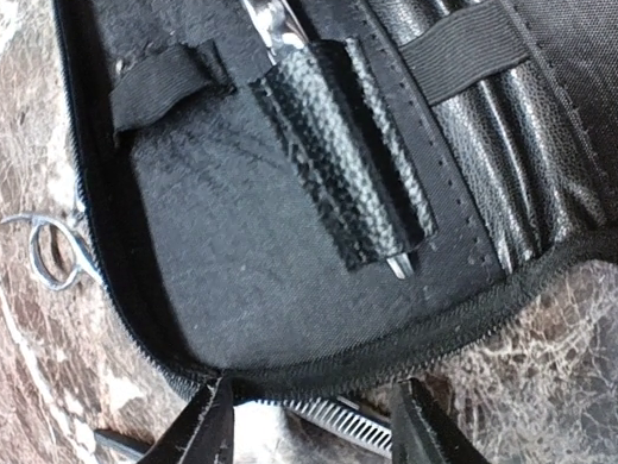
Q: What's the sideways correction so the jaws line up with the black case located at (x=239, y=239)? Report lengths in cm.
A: 1.8 cm to the left.
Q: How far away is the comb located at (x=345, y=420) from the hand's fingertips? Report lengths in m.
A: Around 0.018 m.
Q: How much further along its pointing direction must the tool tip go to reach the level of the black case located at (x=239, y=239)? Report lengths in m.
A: Around 0.023 m.
